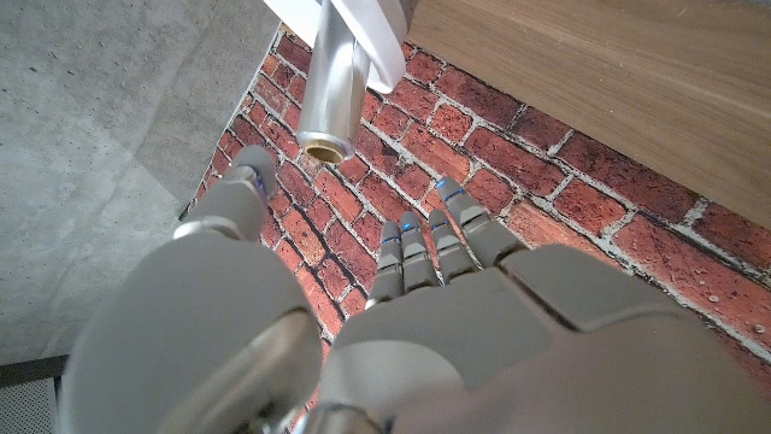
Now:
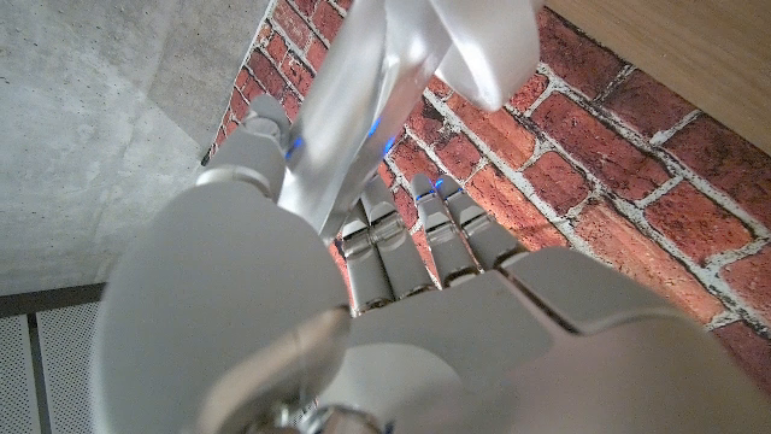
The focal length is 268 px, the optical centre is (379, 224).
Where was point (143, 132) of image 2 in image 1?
[125, 189]
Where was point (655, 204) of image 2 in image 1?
[559, 196]
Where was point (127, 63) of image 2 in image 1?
[119, 127]
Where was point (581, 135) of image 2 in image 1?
[500, 154]
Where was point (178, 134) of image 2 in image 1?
[159, 191]
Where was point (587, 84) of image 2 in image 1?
[499, 119]
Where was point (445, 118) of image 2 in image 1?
[400, 154]
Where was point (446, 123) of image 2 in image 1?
[401, 157]
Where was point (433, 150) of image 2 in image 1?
[392, 179]
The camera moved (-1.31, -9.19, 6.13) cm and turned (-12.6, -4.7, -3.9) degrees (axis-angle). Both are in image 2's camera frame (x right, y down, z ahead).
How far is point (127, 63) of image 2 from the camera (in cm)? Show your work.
Match in image 1: (119, 127)
Lens distortion: small, but non-square pixels can throw off triangulation
Depth by eye ~ 68.8 cm
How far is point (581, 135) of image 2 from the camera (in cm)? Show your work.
Match in image 1: (500, 154)
Lens distortion: small, but non-square pixels can throw off triangulation
Depth by eye ~ 39.7 cm
